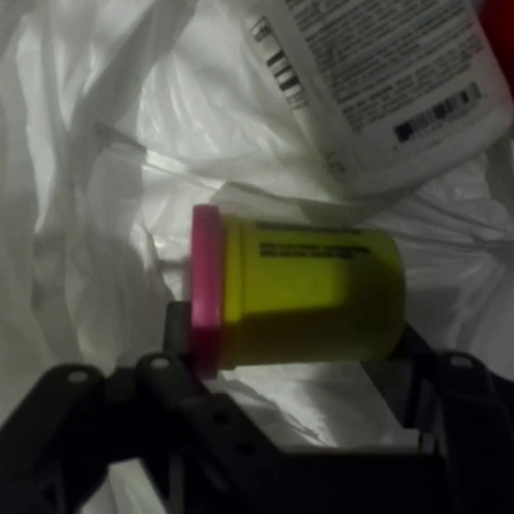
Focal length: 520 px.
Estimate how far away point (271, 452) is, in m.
0.087
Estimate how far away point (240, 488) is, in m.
0.076
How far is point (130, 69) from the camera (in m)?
0.158
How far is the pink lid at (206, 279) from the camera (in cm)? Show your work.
True span ≈ 4.6 cm
Endpoints: (205, 375), (208, 205)
Span in pixels = √((208 - 205)² + (375 - 205)²) = 170 px
Depth = focal length × true span / span in pixels = 520 × 4.6 / 170 = 14.1 cm
